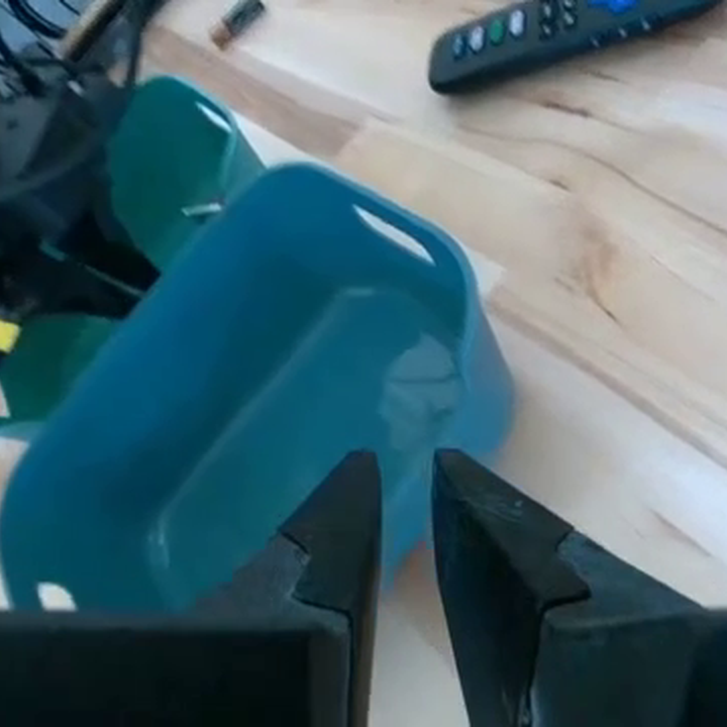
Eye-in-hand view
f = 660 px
the remote left or right of hand	Right.
fingertip plane to the remote	9.8 inches.
wrist cam up-down from the gripper axis to the remote	Up by 3.9 inches.
